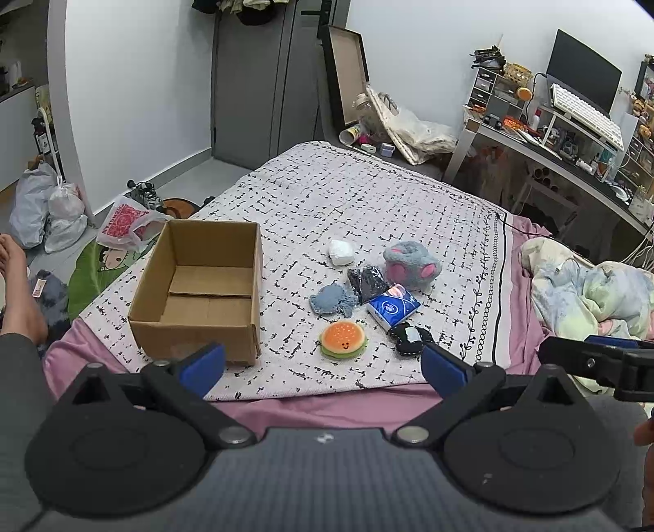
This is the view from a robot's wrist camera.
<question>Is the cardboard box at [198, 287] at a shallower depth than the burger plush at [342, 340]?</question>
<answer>nope</answer>
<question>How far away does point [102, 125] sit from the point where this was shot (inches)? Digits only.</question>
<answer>37.6</answer>
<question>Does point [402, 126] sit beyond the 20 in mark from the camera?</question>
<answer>yep</answer>
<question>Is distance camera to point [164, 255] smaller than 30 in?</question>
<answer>yep</answer>
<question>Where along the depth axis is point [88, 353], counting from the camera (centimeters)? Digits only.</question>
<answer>31.8</answer>
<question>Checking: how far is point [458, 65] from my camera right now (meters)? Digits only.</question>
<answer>0.943</answer>
